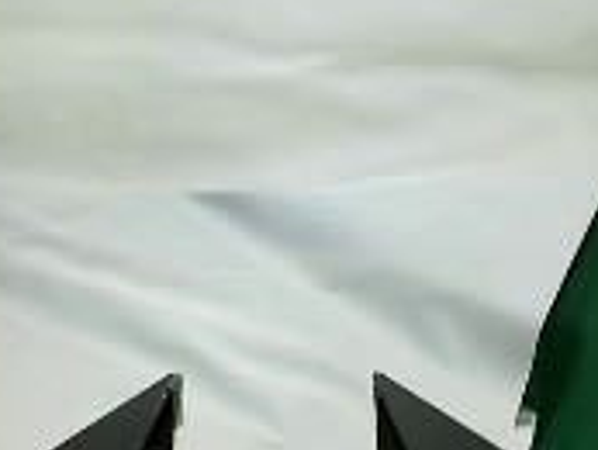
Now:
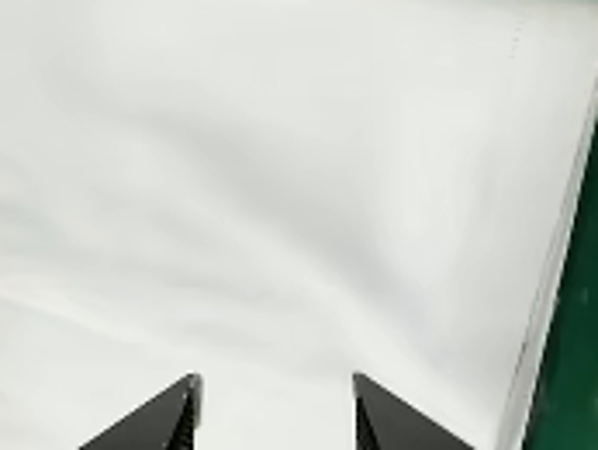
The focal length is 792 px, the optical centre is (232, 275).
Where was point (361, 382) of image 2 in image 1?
on the gripper
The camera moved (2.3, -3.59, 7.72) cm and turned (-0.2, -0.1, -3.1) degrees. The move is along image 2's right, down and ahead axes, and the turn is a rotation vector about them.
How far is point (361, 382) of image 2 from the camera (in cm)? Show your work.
Same point in image 1: it moves with the camera, so can't triangulate
Depth by eye ≈ 16.1 cm
